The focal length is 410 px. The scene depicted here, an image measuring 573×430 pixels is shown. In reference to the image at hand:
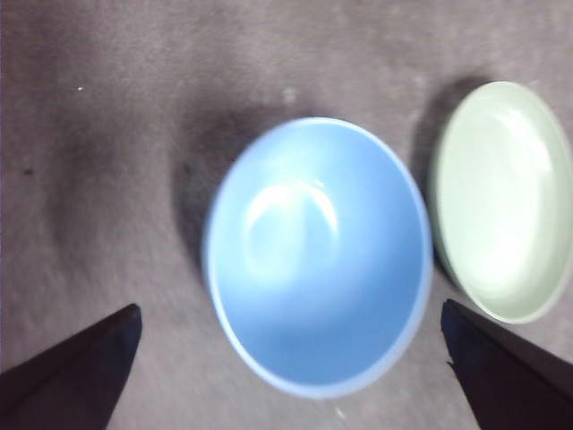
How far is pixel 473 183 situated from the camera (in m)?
0.345

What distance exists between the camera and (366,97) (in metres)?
0.296

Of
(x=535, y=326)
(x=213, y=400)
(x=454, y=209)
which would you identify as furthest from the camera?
(x=535, y=326)

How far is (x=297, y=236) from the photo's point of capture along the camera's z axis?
25.1 centimetres

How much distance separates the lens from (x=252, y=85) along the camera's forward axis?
0.817ft

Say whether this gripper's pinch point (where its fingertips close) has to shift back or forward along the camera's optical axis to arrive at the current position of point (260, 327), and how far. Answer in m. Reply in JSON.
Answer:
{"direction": "forward", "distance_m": 0.099}

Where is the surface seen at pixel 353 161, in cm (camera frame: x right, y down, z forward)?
(3.6, -3.2, 24.1)

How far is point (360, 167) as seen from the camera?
0.796 feet

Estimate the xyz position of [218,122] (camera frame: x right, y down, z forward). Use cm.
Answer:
(-4.3, -5.4, 23.7)

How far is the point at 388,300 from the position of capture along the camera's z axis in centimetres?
24.7

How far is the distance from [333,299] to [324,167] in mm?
83

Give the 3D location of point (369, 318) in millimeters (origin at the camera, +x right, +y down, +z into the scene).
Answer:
(46, 62, 244)

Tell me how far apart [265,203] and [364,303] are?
0.087 m

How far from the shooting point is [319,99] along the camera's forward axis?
10.80 inches

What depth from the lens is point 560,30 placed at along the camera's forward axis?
44.5 centimetres

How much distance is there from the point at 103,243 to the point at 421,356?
9.47 inches

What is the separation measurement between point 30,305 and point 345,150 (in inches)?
6.91

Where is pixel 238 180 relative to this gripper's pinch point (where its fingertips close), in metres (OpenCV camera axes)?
(-0.028, -0.047, 0.078)

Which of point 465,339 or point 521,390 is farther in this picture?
point 465,339

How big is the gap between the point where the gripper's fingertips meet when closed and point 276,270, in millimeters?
121

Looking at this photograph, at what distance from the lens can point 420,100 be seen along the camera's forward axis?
32.4 centimetres

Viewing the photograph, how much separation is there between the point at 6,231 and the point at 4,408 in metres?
0.137

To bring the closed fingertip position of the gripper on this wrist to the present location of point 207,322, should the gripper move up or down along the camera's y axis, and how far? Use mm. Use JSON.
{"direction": "down", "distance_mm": 30}

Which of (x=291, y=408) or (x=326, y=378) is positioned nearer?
(x=326, y=378)

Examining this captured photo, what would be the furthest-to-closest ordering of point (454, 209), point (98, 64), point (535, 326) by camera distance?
point (535, 326) → point (454, 209) → point (98, 64)

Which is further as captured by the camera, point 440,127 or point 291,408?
point 440,127

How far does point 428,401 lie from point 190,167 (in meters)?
0.250
